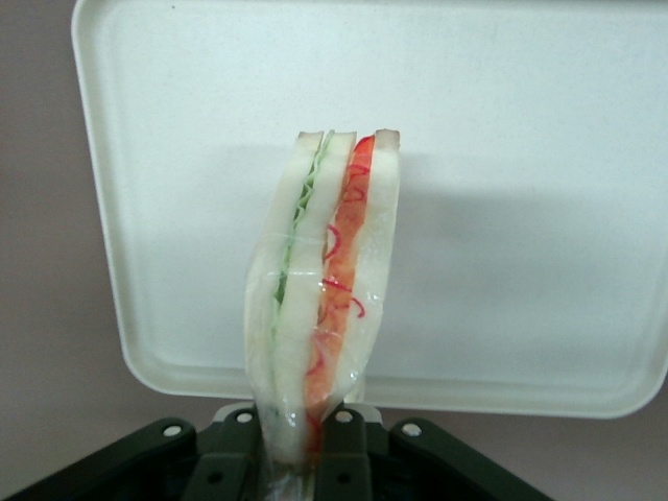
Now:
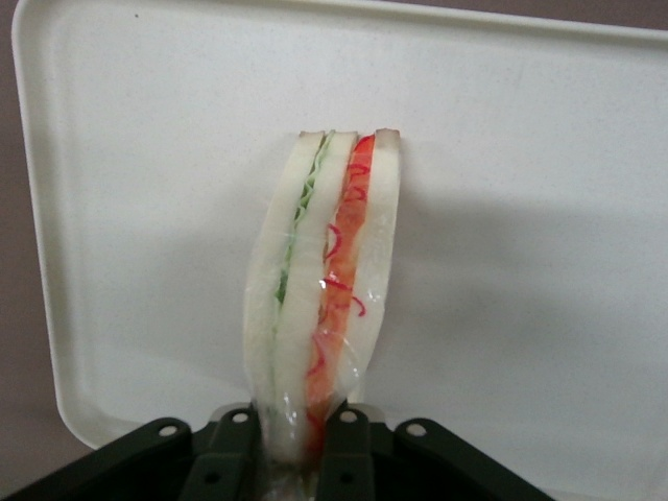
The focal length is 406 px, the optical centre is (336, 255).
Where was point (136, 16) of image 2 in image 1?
[172, 7]
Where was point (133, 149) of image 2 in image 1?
[176, 122]
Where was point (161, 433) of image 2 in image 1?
on the gripper
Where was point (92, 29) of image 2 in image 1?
[136, 22]
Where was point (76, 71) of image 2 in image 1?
[124, 59]
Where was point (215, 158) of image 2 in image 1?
[246, 122]
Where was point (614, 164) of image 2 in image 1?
[573, 97]
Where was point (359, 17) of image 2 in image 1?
out of view
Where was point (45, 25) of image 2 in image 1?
[96, 22]
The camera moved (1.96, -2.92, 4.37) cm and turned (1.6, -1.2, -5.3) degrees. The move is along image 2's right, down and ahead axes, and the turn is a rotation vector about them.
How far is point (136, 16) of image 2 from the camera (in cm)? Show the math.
Match in image 1: (172, 7)
Lens distortion: small
Corrected for the turn = (172, 7) rotated by (-1.6, 1.2, 5.3) degrees = (207, 11)
Parallax in x = 207 - 136 = 71 px
Pixels from centre = 207 - 336 = -129 px
Depth = (focal length * move right - pixels from centre * move ahead) / parallax = (406 * 1.96 - (-129) * 4.37) / 71 = (795.76 - (-563.73)) / 71 = 1359.49 / 71 = 19.1 cm
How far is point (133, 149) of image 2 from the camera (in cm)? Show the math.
Match in image 1: (176, 122)
Lens distortion: small
Corrected for the turn = (176, 122) rotated by (-1.6, 1.2, 5.3) degrees = (199, 122)
Parallax in x = 199 - 133 = 66 px
Pixels from centre = 199 - 336 = -137 px
Depth = (focal length * move right - pixels from centre * move ahead) / parallax = (406 * 1.96 - (-137) * 4.37) / 66 = (795.76 - (-598.69)) / 66 = 1394.45 / 66 = 21.1 cm
